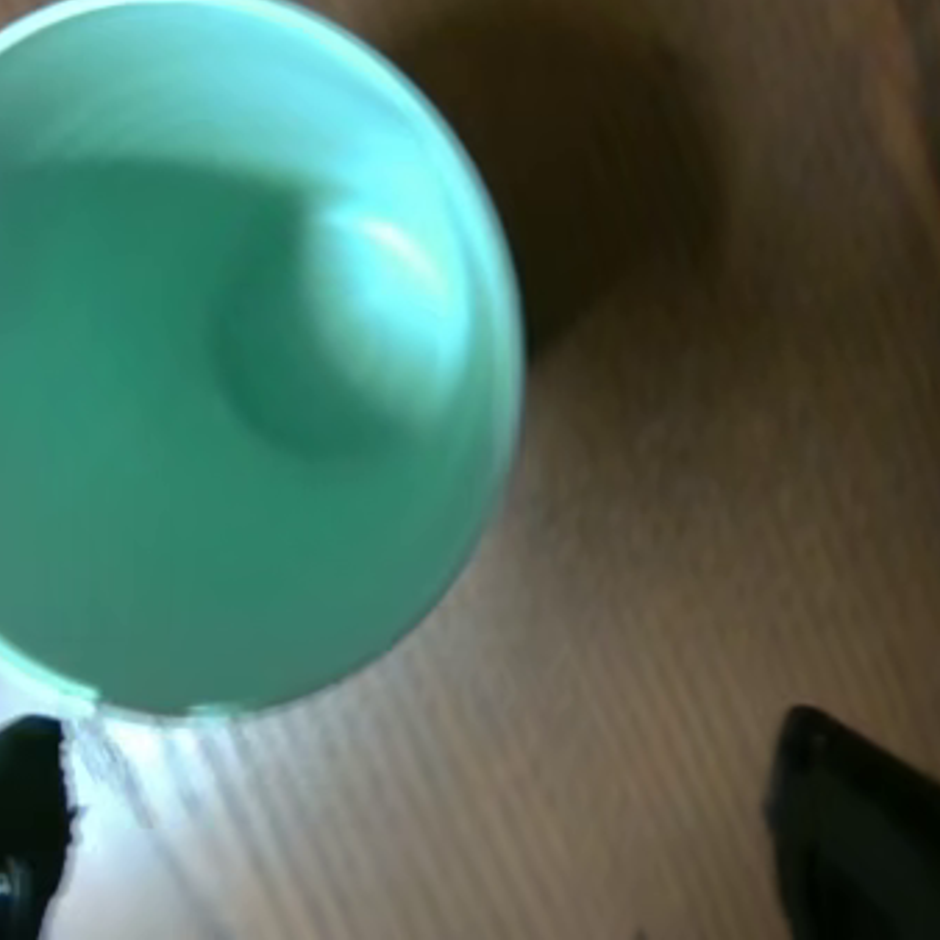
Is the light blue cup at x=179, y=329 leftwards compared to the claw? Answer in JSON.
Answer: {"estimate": true}
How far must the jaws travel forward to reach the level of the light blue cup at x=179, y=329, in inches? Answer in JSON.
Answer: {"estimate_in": 3.3}
